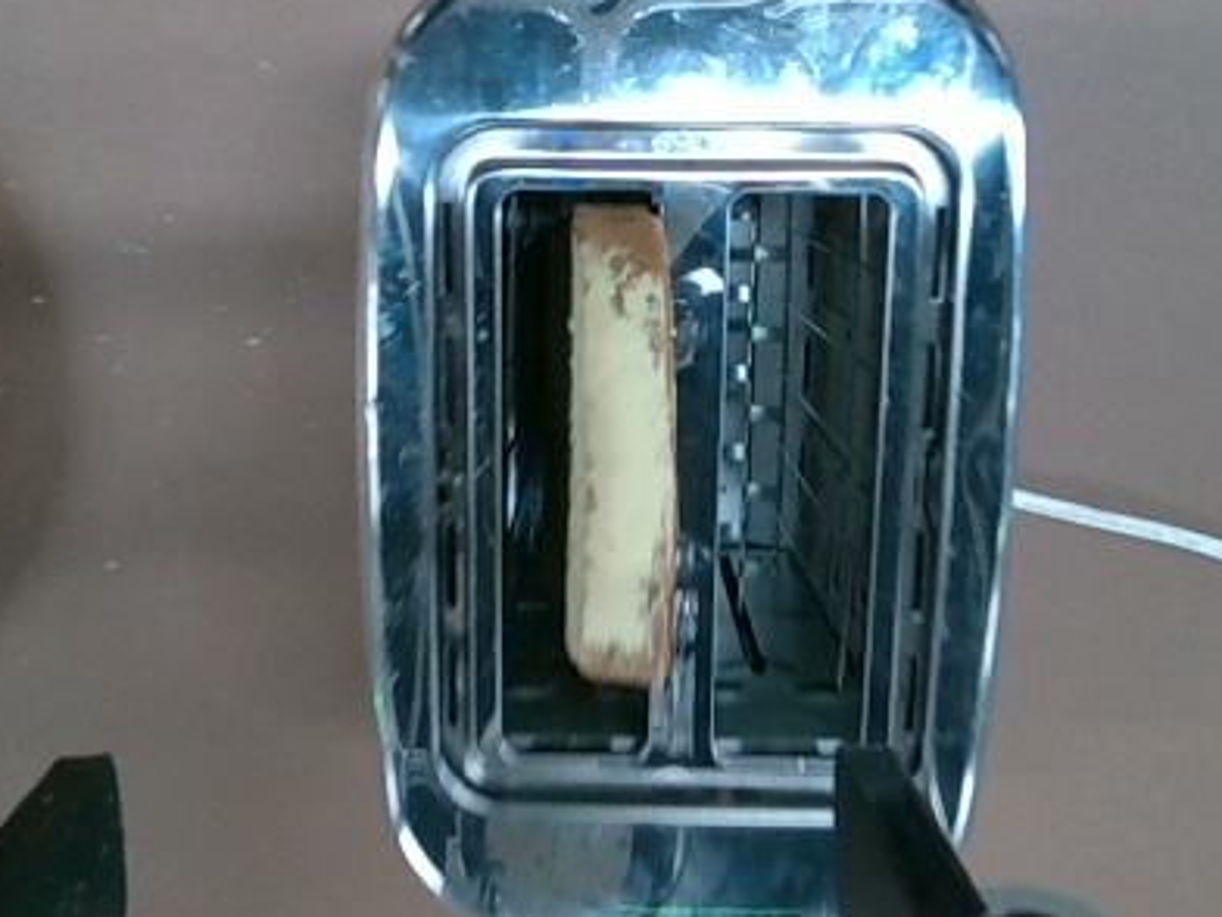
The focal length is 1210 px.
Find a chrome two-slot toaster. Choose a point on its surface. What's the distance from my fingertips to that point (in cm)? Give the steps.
Where the fingertips would meet: pixel (479, 772), depth ≈ 16.4 cm
Chrome two-slot toaster: pixel (693, 310), depth ≈ 27.8 cm
Forward = object depth − fingertip depth = 27.8 − 16.4 = 11.4 cm
Right of the fingertips ≈ 4.2 cm
Down from the fingertips ≈ -6.5 cm
Total distance = √(forward² + right² + down²) = √(11.4² + 4.2² + (-6.5)²) = 13.8 cm
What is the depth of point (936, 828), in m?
0.124
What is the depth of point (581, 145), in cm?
26.9
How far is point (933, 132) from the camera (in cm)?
26.7
